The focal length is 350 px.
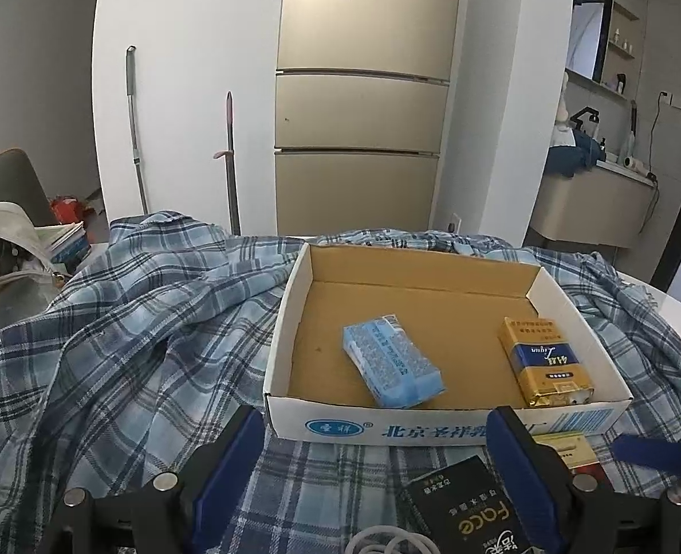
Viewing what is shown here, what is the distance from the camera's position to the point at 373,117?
99.3cm

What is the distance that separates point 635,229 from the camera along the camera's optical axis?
1359 millimetres

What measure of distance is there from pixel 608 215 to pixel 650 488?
5.323ft

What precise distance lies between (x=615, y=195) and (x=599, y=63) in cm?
86.2

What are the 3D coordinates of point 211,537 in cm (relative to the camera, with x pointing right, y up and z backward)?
(-3.2, -5.8, -6.0)

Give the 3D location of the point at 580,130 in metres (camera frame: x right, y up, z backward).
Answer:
(1.254, 0.840, -1.459)

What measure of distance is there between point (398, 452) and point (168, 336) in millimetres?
184

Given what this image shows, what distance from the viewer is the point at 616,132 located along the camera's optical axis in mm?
1497

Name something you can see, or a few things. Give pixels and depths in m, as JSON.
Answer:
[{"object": "blue plaid shirt", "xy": [118, 365], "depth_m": 0.204}, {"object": "cardboard box", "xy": [572, 315], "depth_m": 0.257}]

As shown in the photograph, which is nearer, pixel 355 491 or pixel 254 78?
pixel 355 491

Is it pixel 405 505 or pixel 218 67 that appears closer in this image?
pixel 405 505

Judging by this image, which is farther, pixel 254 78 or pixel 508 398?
pixel 254 78

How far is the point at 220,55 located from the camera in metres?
1.219

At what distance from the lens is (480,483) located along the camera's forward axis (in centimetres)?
14.8

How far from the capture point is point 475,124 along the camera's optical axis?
4.250ft

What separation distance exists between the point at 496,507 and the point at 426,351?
0.140m

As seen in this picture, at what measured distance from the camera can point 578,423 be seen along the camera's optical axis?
176 mm

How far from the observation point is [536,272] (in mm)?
322
